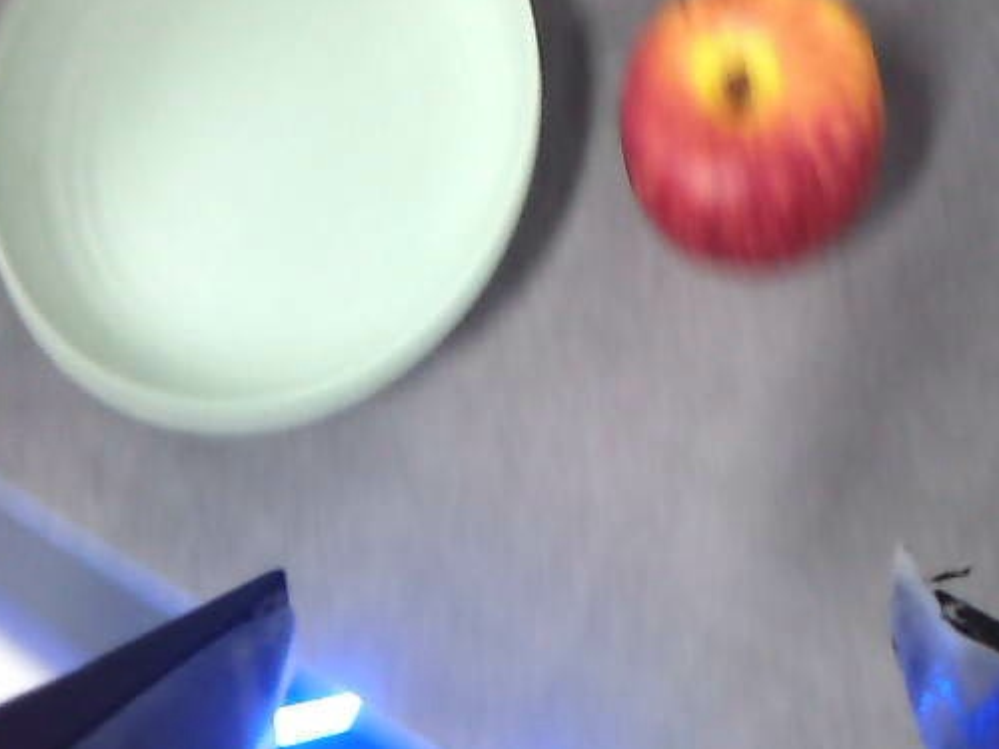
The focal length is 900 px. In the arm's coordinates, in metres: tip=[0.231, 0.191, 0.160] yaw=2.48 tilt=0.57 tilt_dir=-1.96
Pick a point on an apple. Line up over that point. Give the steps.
Apple: at (754, 106)
Spot straight below the gripper: (677, 589)
Error right in the image: about 0.026 m
Error up in the image: about 0.123 m
Image right, in the arm's axes = (cos(yaw), sin(yaw)) = (cos(2.48), sin(2.48)) = (-0.789, 0.614)
Image up, in the arm's axes = (-sin(yaw), cos(yaw)) = (-0.614, -0.789)
Move = error right * image right + error up * image up = 0.026 * (-0.789, 0.614) + 0.123 * (-0.614, -0.789) = (-0.096, -0.081) m
Goal = tip + move = (0.231, 0.191) + (-0.096, -0.081) = (0.135, 0.110) m
Length of the move = sqrt((-0.096)^2 + (-0.081)^2) = 0.126 m
Already lined up (within 0.02 m)? 0.126 >= 0.02, so no
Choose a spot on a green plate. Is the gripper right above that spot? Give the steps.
Green plate: at (256, 154)
Spot straight below the gripper: (677, 589)
Error right in the image: about -0.147 m
Error up in the image: about 0.150 m
Image right, in the arm's axes = (cos(yaw), sin(yaw)) = (cos(2.48), sin(2.48)) = (-0.789, 0.614)
Image up, in the arm's axes = (-sin(yaw), cos(yaw)) = (-0.614, -0.789)
Move = error right * image right + error up * image up = -0.147 * (-0.789, 0.614) + 0.150 * (-0.614, -0.789) = (0.024, -0.209) m
Goal = tip + move = (0.231, 0.191) + (0.024, -0.209) = (0.255, -0.018) m
Length of the move = sqrt(0.024^2 + (-0.209)^2) = 0.210 m
Lined up (within 0.02 m)? 0.210 >= 0.02, so no
